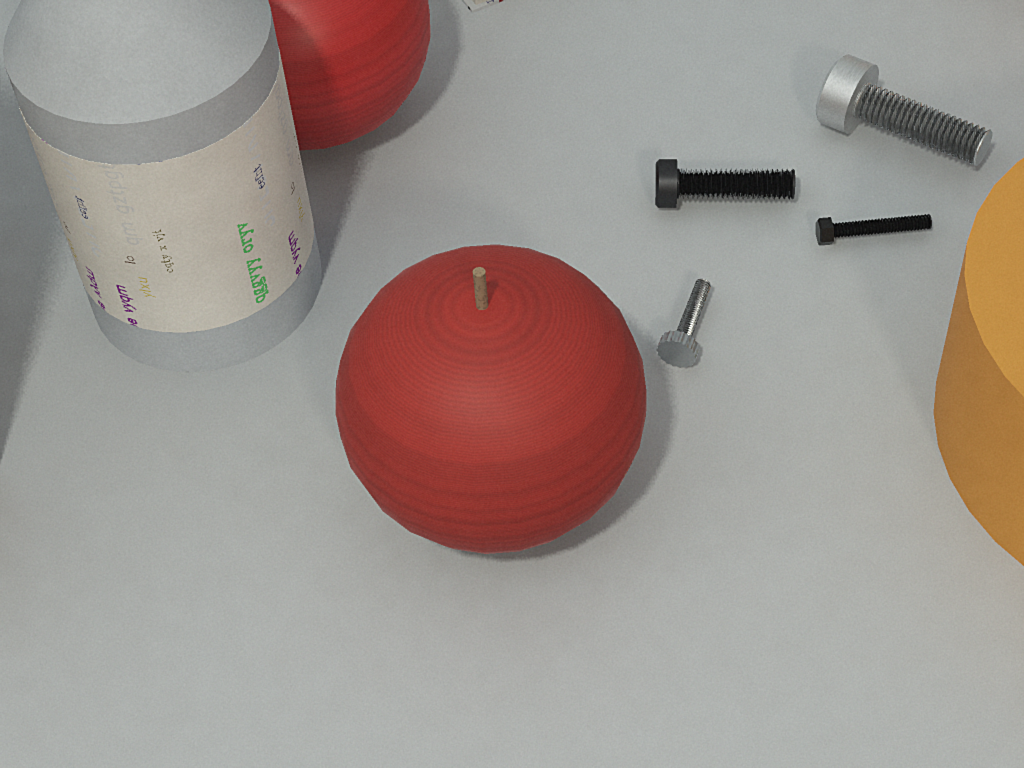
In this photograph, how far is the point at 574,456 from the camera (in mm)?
358

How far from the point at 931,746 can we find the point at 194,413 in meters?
0.184

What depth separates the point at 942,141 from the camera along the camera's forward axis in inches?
17.85

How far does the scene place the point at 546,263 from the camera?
0.373 metres

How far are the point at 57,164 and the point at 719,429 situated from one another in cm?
15.9

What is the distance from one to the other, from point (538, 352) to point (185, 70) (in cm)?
9.4

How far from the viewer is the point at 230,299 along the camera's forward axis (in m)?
0.416

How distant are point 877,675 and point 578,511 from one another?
0.234 ft

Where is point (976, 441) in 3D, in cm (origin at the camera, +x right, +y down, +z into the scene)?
(9.9, 1.2, 38.2)

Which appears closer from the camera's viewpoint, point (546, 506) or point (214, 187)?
point (546, 506)

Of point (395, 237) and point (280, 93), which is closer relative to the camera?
point (280, 93)

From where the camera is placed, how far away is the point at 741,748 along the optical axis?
1.196 feet

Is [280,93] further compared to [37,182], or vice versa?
[37,182]

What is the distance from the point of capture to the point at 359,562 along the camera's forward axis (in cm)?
39.7

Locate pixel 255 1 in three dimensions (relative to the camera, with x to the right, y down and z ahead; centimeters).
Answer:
(-5.5, -8.2, 38.4)

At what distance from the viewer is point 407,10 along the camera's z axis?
1.462 feet

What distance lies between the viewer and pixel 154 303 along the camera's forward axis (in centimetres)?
41.3
